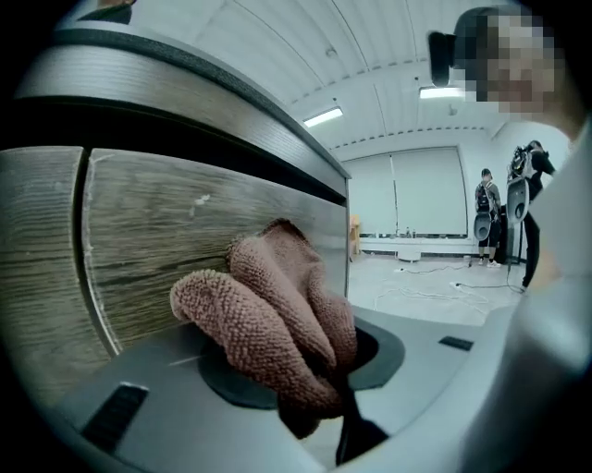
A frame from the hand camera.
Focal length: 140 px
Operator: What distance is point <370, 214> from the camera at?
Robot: 123.3 inches
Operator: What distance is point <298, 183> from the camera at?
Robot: 7.0 inches
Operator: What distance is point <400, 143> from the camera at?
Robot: 96.6 inches
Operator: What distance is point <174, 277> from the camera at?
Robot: 2.7 inches
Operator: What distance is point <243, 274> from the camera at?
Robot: 2.8 inches
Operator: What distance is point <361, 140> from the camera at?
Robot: 115.4 inches
